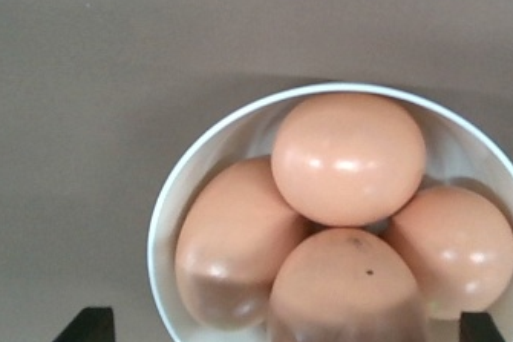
Input: As a diptych made by cutting this image in two, which panel omits the tan-brown egg at pixel [452, 235], left or right?
Output: Left.
Input: On a round trip from its current spot to the tan-brown egg at pixel [452, 235] and back, does the gripper's return leg head left in the camera view?
Output: Yes.
